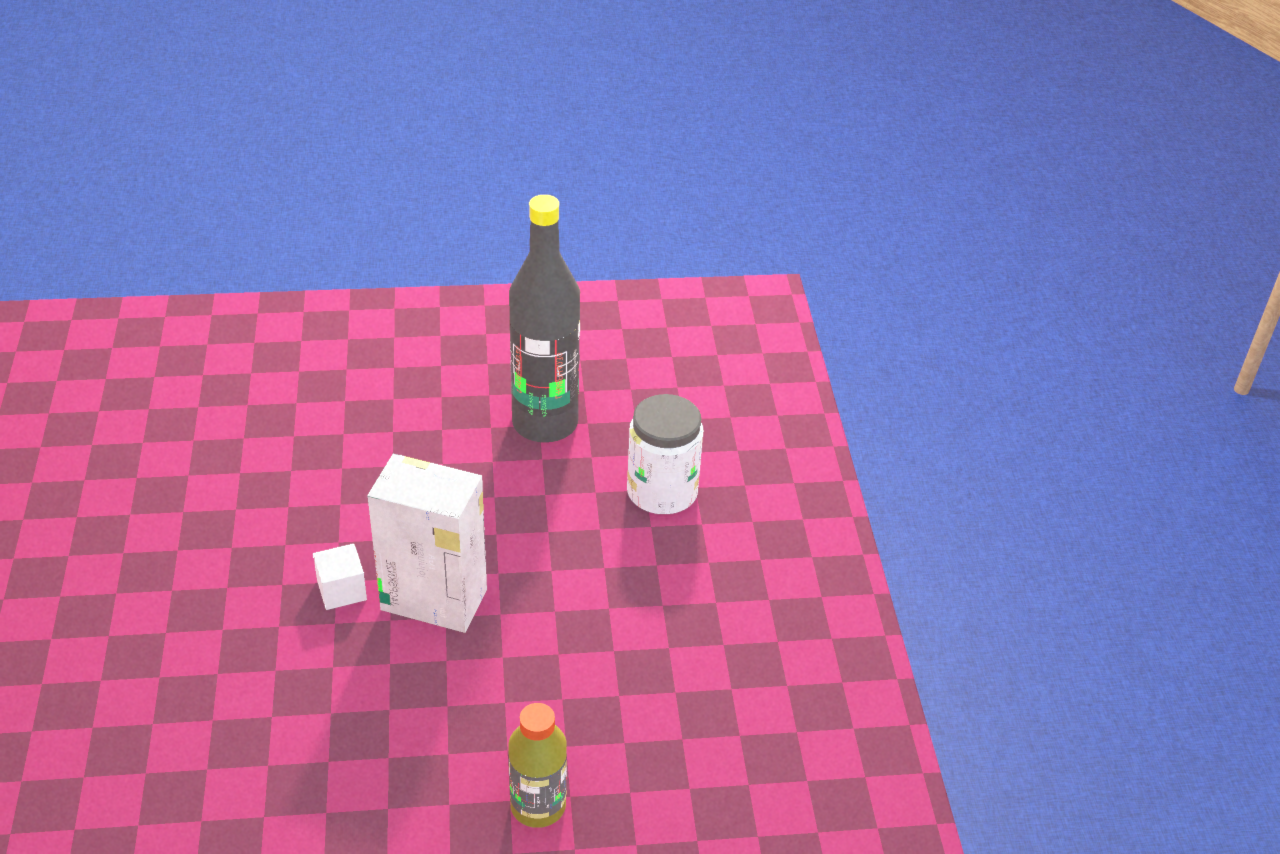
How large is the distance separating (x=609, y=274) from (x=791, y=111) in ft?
2.473

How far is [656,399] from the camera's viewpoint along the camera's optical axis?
168.9cm

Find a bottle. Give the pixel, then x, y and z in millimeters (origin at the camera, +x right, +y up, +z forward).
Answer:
(544, 333), at (-101, 99, 1690)

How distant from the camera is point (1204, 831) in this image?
2316 mm

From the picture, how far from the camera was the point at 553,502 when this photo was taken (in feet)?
5.684

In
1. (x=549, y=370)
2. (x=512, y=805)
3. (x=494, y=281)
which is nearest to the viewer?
(x=512, y=805)

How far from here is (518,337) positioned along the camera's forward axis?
1.708 m

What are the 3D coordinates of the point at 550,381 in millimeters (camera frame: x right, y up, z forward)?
(-98, 50, 1738)

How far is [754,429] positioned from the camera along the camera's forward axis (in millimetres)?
1829

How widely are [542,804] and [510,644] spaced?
0.216 m

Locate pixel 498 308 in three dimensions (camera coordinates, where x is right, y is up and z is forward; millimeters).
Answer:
(-175, 146, 1970)

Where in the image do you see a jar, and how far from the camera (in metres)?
(664, 454), 1.657 metres

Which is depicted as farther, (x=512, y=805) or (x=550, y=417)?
(x=550, y=417)

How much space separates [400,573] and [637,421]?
29.4 cm

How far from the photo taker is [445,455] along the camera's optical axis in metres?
1.779

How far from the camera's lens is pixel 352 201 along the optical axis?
3365 millimetres

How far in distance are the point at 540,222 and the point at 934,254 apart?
6.027 feet

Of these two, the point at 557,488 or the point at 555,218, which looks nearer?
the point at 555,218

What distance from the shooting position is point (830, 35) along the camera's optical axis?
394.7 cm
